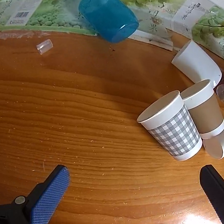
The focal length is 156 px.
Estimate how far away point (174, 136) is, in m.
0.192
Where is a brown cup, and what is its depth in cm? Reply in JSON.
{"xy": [204, 106], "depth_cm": 21.1}
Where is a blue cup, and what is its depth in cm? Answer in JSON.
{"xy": [107, 15], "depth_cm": 20.3}
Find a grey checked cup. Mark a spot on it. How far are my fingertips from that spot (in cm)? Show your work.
Where the fingertips would meet: pixel (133, 161), depth ≈ 13.1 cm
Grey checked cup: pixel (171, 129), depth ≈ 18.8 cm
Ahead = object depth − fingertip depth = 18.8 − 13.1 = 5.7 cm
Right of the fingertips ≈ 4.7 cm
Down from the fingertips ≈ -2.4 cm
Total distance = √(ahead² + right² + down²) = √(5.7² + 4.7² + (-2.4)²) = 7.8 cm
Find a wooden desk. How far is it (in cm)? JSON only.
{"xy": [57, 117], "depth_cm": 20.2}
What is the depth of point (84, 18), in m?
0.241
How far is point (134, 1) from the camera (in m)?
0.259
